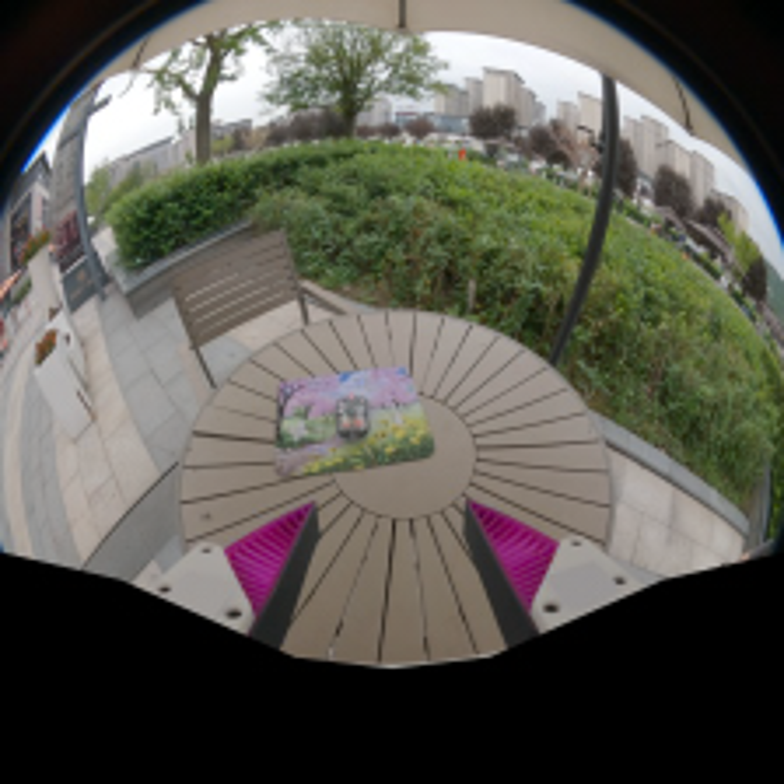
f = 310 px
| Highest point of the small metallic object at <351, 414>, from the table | 2.1 cm |
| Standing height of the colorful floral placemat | 2.0 cm |
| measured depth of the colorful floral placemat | 56.0 cm |
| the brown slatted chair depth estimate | 101.3 cm |
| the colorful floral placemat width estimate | 27.3 cm |
